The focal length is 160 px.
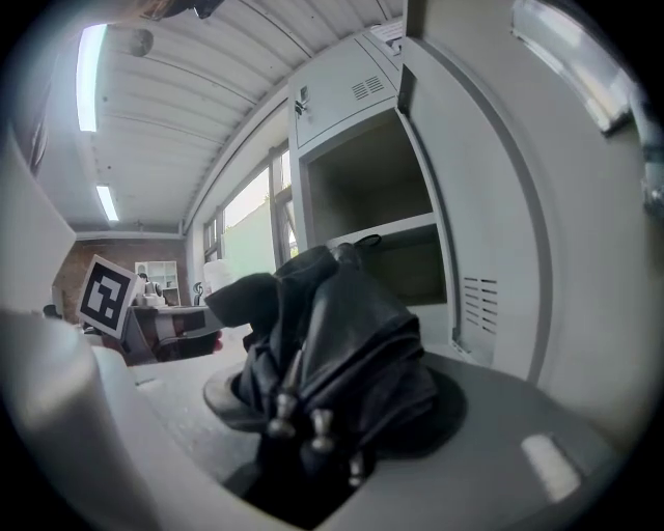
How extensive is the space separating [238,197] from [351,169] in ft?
7.849

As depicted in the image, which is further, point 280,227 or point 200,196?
point 200,196

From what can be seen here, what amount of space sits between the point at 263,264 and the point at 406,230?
1.687m

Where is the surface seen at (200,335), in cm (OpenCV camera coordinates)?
(-14.7, 7.9, 13.4)

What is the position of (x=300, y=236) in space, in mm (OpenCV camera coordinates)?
(-71, -60, 334)

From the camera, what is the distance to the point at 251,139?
50.65 inches

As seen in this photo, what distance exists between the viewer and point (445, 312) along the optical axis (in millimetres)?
356

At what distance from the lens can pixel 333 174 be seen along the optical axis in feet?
1.381

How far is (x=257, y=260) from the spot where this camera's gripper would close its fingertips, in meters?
1.858

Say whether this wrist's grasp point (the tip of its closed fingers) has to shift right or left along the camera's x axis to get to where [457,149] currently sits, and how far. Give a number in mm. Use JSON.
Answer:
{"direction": "right", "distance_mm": 143}

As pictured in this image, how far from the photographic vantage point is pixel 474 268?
144 mm

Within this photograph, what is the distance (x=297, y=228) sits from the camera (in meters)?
0.339

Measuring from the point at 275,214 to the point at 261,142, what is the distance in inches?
34.83

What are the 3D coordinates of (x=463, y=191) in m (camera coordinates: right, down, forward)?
(0.147, -0.082, 0.136)

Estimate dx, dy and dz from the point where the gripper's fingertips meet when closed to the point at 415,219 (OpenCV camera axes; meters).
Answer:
(0.157, -0.135, 0.151)

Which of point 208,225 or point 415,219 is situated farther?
point 208,225

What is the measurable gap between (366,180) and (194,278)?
376.7 centimetres

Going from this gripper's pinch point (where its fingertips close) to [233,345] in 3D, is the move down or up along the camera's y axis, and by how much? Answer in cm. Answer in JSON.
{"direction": "down", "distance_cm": 58.7}

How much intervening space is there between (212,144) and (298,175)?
225.8 centimetres

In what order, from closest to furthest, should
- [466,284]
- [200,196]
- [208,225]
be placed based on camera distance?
[466,284] → [200,196] → [208,225]

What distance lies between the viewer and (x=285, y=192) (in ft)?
4.549

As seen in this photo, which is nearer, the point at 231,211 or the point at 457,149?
the point at 457,149

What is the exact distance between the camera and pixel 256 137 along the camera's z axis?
4.190 ft

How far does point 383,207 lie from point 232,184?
7.779ft

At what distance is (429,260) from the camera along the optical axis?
0.549 metres

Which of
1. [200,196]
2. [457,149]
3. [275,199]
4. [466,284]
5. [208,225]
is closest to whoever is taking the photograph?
[457,149]

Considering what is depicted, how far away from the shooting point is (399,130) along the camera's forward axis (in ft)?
0.872
